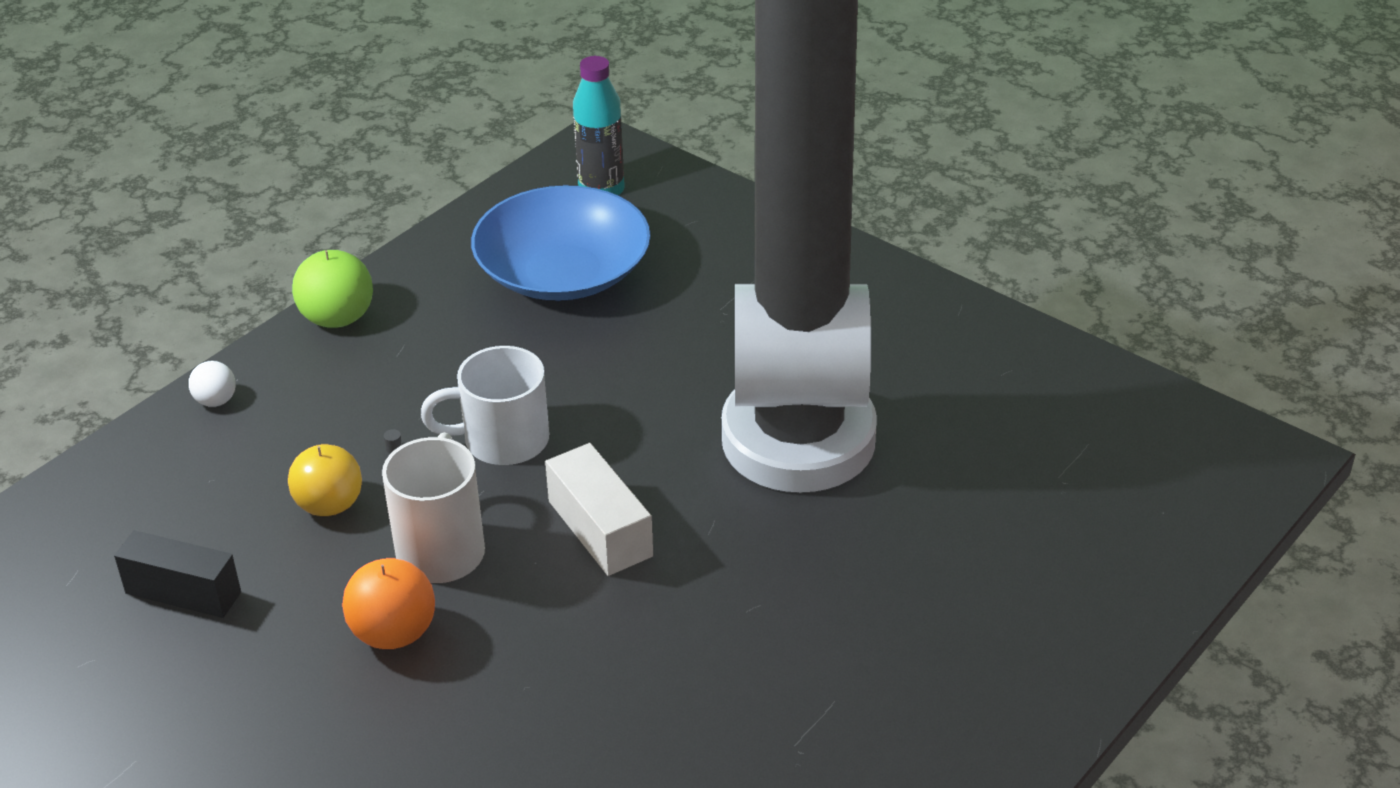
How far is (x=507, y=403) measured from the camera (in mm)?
1757

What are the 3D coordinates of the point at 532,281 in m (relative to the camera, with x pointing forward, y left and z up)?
(2.004, 0.170, 0.114)

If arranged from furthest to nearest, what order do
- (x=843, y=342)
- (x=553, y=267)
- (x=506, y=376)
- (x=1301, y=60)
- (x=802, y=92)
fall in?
(x=1301, y=60) → (x=553, y=267) → (x=506, y=376) → (x=843, y=342) → (x=802, y=92)

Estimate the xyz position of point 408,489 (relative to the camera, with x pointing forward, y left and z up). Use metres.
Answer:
(1.708, 0.252, -0.083)

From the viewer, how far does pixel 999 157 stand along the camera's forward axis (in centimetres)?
338.7

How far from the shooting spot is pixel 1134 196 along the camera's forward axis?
10.809 ft

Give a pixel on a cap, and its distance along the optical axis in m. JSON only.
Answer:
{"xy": [392, 440], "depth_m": 1.806}

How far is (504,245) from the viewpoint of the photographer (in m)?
2.033

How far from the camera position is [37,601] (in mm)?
1684

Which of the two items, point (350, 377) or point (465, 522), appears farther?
point (350, 377)

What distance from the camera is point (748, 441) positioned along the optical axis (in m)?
1.772

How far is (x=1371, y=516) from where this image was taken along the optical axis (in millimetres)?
2716

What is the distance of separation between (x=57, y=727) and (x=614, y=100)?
2.806ft

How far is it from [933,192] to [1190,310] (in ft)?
1.612

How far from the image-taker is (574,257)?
2034 millimetres

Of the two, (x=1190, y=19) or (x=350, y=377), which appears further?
(x=1190, y=19)

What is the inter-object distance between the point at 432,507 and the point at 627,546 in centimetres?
17.2

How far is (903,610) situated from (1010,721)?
0.467 ft
